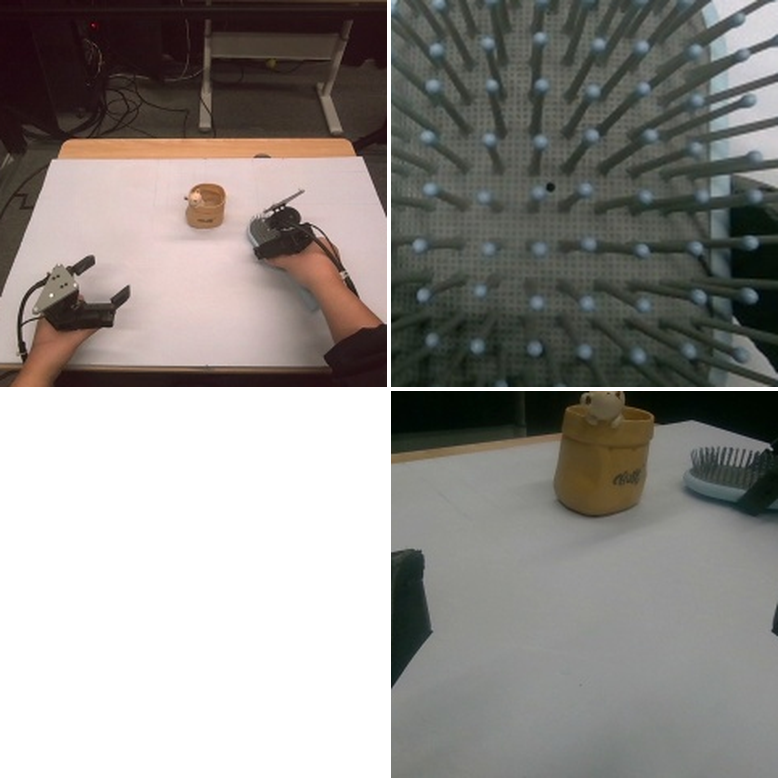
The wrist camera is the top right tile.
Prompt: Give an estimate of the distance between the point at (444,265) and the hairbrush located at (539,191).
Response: Approximately 2.1 centimeters.

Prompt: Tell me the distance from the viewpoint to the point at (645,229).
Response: About 8.4 centimeters from the camera.

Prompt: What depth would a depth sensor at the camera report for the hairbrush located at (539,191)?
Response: About 8.0 centimeters.

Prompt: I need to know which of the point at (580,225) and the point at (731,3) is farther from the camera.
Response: The point at (731,3) sits farther back.

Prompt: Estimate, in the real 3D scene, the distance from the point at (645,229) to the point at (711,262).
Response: Around 1.2 centimeters, point to point.

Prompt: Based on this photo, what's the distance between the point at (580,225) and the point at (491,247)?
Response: Best guess: 1.6 centimeters.

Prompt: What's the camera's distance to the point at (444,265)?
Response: Close to 7.8 centimeters.

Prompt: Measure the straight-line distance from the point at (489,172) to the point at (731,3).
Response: Looks like 7.6 centimeters.

